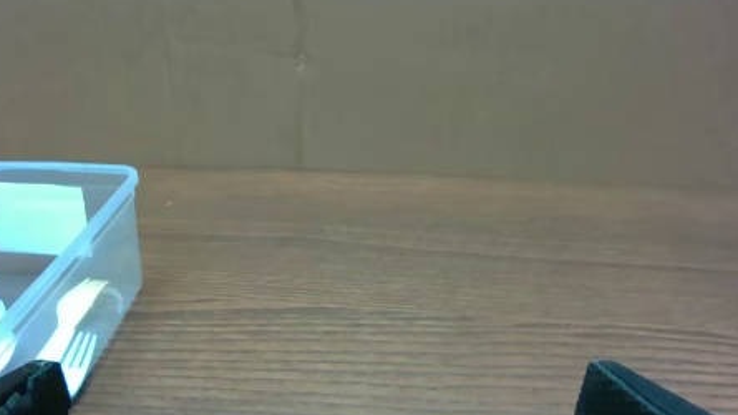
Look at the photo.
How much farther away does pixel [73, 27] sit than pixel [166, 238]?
74 mm
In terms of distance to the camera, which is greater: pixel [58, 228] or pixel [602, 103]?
pixel [602, 103]
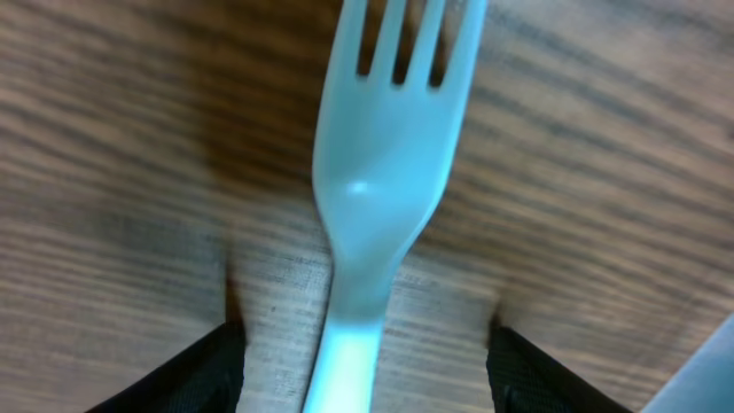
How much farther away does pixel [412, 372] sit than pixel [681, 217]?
22 mm
